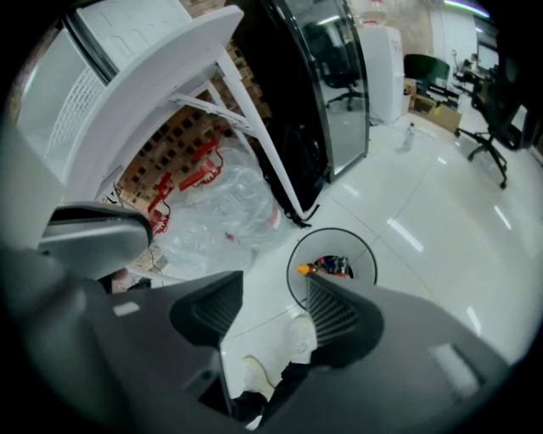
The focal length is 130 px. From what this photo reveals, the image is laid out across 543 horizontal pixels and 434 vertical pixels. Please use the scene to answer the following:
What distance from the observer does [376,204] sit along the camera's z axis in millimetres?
561

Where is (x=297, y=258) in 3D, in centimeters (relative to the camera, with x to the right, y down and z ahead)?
(7.3, 14.2, 37.8)

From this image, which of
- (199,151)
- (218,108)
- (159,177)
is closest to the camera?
(218,108)

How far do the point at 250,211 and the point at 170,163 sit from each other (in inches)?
25.33

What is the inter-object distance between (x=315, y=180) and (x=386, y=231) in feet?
1.392

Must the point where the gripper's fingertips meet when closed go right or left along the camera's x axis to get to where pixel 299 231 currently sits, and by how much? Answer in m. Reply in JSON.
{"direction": "right", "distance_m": 0.145}

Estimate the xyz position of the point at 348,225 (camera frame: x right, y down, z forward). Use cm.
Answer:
(36.9, 6.3, 58.0)

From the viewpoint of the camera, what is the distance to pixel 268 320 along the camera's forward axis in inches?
19.02

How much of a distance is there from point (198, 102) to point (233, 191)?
0.278m

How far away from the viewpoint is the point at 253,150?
2.292 ft

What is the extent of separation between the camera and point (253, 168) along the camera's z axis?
371mm

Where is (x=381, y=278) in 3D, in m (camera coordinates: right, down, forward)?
(0.448, 0.276, 0.403)

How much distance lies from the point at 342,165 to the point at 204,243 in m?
0.793

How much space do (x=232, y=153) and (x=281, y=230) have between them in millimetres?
387

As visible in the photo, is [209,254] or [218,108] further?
[209,254]

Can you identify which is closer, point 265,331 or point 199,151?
point 199,151

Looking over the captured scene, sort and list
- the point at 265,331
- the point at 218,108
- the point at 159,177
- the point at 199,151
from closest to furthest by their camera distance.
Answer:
1. the point at 218,108
2. the point at 199,151
3. the point at 265,331
4. the point at 159,177

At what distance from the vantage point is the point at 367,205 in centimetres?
58.1

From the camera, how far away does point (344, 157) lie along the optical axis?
0.633m

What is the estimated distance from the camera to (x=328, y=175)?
607 mm

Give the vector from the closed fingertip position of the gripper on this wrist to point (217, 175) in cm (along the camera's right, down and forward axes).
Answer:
(-16.6, -16.6, 26.2)

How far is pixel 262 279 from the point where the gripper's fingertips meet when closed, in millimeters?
576

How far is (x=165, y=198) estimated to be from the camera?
0.512 metres

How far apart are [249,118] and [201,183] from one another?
245 mm

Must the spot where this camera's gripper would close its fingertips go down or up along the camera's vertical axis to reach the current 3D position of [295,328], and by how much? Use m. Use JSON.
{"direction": "down", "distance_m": 0.410}

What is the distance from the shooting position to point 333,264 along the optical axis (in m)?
0.477

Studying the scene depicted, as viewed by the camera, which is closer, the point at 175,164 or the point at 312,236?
the point at 312,236
